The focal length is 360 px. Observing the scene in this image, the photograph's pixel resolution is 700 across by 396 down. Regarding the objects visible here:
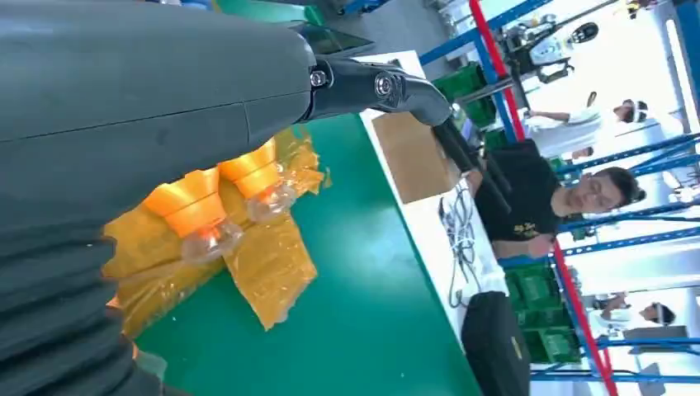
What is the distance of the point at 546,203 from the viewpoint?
1456 mm

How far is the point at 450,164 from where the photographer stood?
2.473 ft

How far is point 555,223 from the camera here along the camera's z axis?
4.815 feet

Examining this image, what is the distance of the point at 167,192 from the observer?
31.8 cm

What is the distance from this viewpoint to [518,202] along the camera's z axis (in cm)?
149.6

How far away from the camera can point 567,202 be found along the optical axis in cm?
141.1

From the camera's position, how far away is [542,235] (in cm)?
147.5

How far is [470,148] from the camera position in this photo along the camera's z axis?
754 mm
